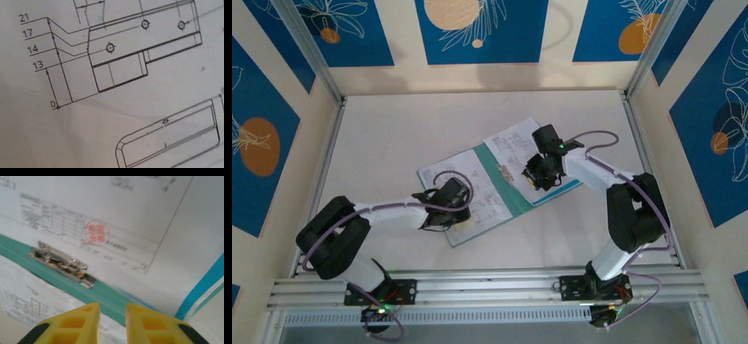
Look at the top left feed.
Measured from the camera, the farther of the point at (203,79) and the point at (29,17) is the point at (203,79).
In the real scene, the point at (203,79) and the point at (167,147) are separated by 3.1 cm, point to point.
The distance from the camera to the point at (156,72) is 10.5 cm.
From the lens, the point at (74,120) is about 9.1 cm away.
The point at (107,28) lies at a distance from the point at (63,155) of about 4.6 cm.
From the point at (29,17) to the point at (74,120) it is 3.6 cm.
The distance from the camera to the point at (107,28) is 9.6 cm.
The scene depth at the point at (63,155) is 9.0 cm.
